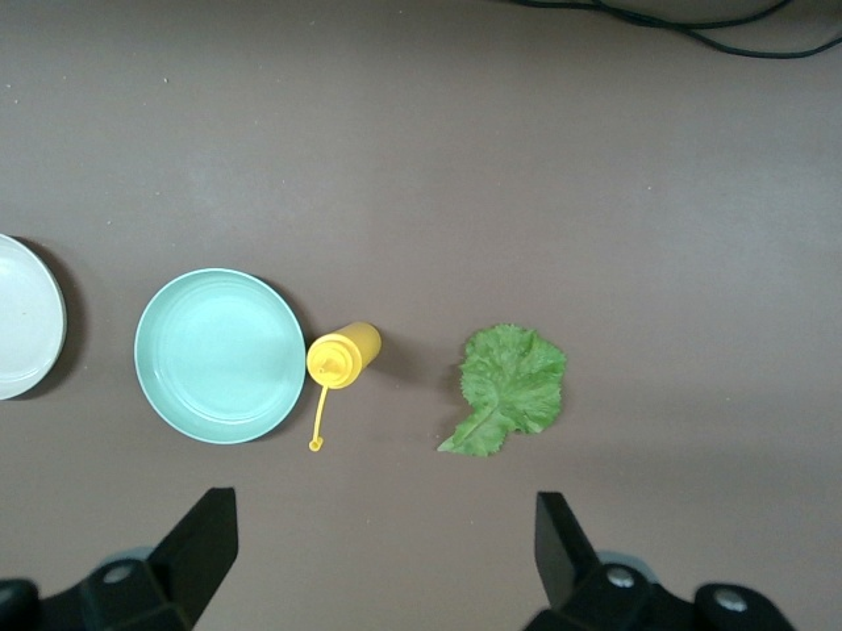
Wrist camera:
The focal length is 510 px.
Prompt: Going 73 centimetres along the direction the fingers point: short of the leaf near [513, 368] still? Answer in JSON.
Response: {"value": false}

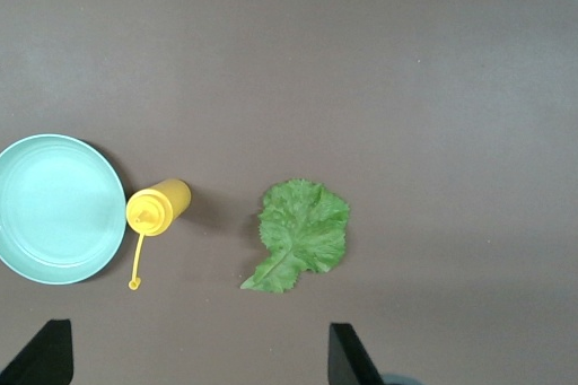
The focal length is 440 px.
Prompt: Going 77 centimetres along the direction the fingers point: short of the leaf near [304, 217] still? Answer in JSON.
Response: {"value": false}

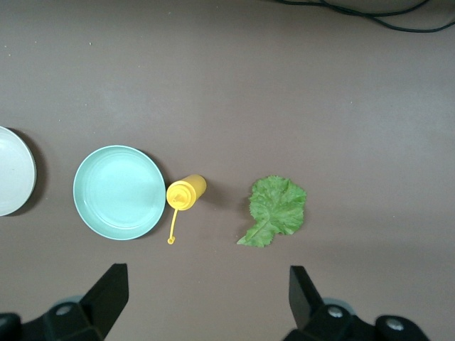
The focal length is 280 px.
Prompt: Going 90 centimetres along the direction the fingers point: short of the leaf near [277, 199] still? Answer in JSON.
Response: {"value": false}

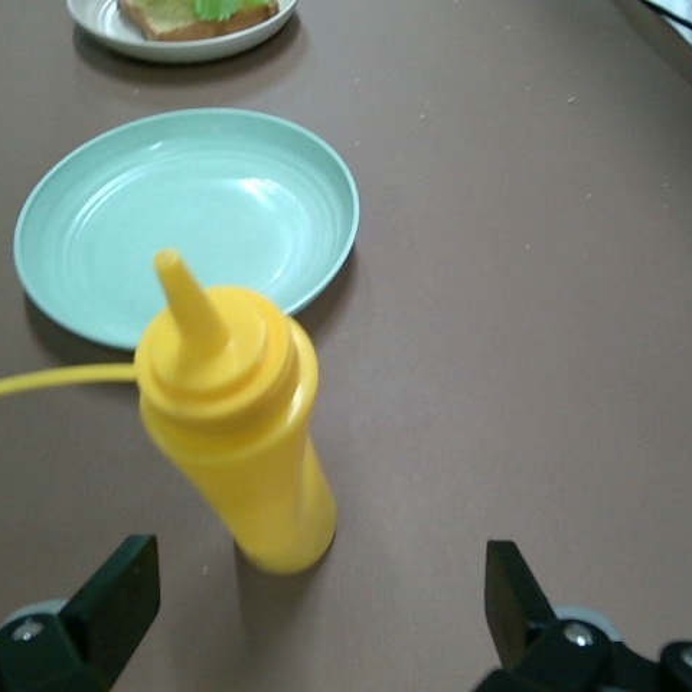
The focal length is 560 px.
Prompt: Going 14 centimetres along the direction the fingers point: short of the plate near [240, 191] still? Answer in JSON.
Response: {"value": true}

